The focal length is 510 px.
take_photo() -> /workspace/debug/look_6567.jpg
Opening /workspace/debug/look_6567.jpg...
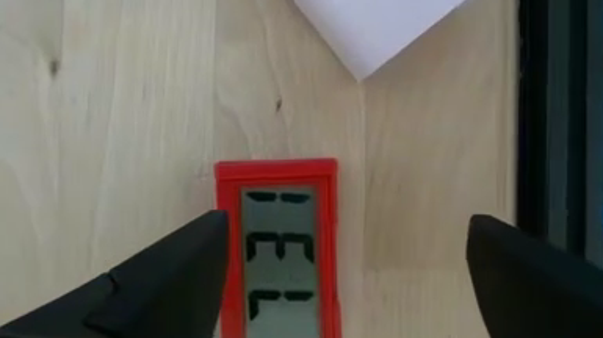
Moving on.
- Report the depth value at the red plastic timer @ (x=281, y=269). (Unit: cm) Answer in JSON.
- {"estimate_cm": 14.7}
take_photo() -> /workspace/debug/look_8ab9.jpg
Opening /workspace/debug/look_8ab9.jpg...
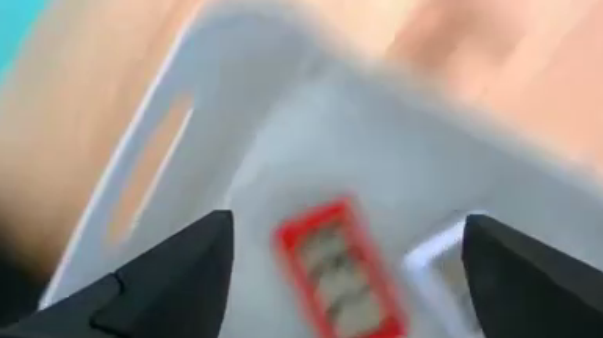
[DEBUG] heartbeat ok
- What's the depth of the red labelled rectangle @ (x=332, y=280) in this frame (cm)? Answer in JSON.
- {"estimate_cm": 21.8}
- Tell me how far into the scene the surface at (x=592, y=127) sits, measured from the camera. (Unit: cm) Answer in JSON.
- {"estimate_cm": 20.9}
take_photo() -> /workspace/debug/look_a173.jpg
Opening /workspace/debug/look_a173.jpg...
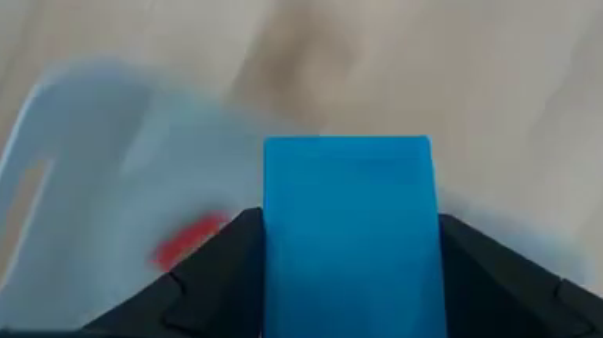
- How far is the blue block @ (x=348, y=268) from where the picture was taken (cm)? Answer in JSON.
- {"estimate_cm": 9.4}
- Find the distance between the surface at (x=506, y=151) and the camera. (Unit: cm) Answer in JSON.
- {"estimate_cm": 24.7}
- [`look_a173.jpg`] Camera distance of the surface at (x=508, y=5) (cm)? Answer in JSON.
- {"estimate_cm": 23.8}
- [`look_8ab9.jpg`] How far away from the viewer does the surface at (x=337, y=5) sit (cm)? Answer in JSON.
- {"estimate_cm": 22.1}
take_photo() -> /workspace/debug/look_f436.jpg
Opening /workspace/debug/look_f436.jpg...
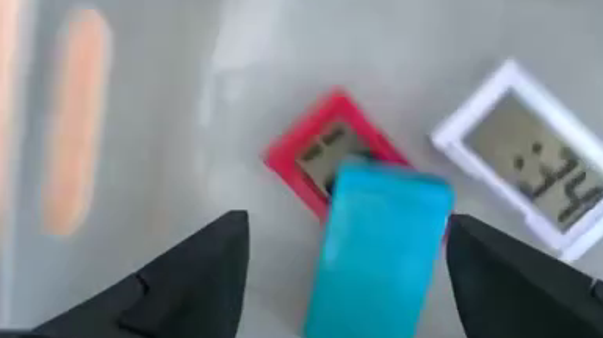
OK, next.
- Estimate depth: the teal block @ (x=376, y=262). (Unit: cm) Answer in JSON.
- {"estimate_cm": 15.5}
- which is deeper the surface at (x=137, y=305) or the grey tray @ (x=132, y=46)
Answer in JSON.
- {"estimate": "grey tray @ (x=132, y=46)"}
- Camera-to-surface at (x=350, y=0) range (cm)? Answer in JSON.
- {"estimate_cm": 17.0}
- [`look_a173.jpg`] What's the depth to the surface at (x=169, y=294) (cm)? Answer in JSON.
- {"estimate_cm": 6.8}
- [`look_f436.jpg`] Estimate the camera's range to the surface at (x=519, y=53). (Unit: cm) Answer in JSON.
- {"estimate_cm": 17.0}
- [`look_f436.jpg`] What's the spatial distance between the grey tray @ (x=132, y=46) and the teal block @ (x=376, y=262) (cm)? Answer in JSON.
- {"estimate_cm": 11.2}
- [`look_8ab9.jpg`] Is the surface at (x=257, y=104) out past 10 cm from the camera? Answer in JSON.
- {"estimate": true}
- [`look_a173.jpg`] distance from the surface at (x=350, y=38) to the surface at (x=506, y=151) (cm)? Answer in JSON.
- {"estimate_cm": 9.4}
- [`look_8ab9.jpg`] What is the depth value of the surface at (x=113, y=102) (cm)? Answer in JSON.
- {"estimate_cm": 23.6}
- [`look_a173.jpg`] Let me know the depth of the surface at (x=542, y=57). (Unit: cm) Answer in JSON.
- {"estimate_cm": 24.2}
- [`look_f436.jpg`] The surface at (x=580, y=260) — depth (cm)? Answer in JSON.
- {"estimate_cm": 17.9}
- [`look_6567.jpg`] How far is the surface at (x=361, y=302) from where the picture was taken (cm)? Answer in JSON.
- {"estimate_cm": 16.0}
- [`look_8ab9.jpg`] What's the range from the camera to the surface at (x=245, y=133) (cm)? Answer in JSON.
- {"estimate_cm": 22.8}
